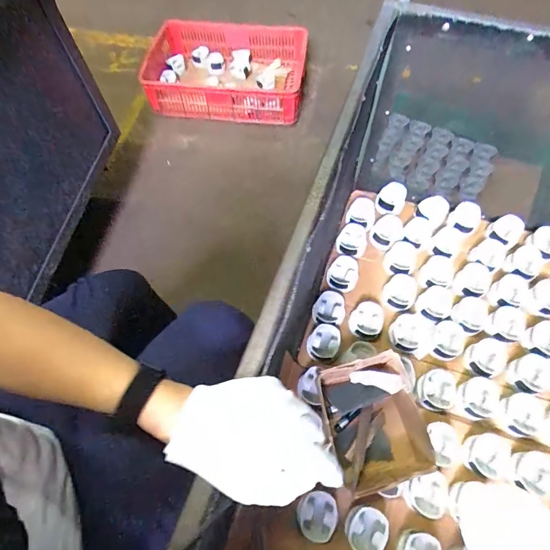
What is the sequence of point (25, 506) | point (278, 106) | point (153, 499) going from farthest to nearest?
point (278, 106) → point (153, 499) → point (25, 506)

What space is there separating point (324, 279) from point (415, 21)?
1.809 feet

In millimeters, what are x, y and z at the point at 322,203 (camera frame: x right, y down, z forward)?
(60, -89, 456)

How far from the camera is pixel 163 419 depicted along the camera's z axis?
0.304 metres

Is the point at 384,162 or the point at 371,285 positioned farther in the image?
the point at 384,162

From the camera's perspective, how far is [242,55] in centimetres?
146.2

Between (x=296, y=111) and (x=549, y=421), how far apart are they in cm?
125.1

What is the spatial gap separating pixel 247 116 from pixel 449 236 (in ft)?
3.063

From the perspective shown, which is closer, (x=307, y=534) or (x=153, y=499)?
(x=153, y=499)

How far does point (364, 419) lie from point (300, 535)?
0.764ft

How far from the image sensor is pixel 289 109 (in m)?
1.412

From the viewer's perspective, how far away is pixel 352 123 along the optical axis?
51.8 centimetres

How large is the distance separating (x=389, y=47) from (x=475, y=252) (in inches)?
20.02

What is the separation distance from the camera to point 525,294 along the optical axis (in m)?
0.845

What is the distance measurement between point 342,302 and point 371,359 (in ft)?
0.625

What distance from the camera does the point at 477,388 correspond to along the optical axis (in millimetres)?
770

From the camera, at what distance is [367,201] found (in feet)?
3.174

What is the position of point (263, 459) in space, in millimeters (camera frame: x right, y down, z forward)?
(-9, 155, 305)

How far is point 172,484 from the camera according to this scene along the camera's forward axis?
1.339 ft

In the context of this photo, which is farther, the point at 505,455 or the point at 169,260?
the point at 169,260

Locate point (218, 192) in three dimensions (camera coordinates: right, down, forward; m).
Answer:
(-0.214, -0.311, 1.375)

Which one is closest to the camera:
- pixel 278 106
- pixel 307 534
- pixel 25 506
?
pixel 25 506

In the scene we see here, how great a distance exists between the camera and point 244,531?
659mm
